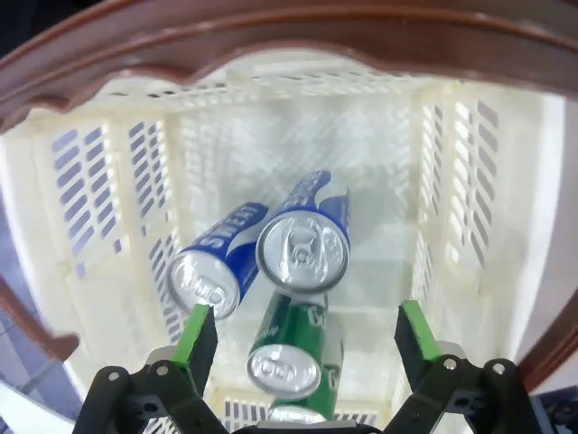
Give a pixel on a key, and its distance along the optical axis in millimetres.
I'd need a view that shows the key, and this one doesn't.

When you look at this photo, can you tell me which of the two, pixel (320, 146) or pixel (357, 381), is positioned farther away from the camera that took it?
I'd go with pixel (357, 381).

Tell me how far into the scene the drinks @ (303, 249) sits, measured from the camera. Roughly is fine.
Close to 173 mm.

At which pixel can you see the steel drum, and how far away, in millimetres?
I can't see the steel drum here.

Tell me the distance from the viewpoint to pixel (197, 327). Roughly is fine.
Roughly 118 mm.

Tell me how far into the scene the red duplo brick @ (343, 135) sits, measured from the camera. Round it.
I don't see any red duplo brick in this image.

